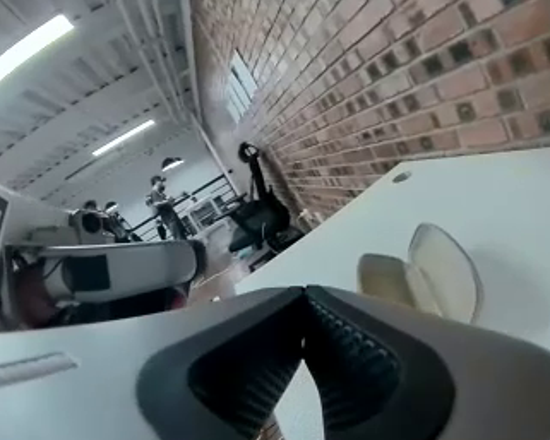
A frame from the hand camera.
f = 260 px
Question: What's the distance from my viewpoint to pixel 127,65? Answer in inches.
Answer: about 107.1 in

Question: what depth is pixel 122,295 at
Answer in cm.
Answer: about 14.8 cm

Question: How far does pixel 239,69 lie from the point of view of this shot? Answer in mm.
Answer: about 1462 mm

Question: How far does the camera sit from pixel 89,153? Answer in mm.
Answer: about 3564 mm

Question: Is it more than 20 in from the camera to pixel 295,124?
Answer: yes

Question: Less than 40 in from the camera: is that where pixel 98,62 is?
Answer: no

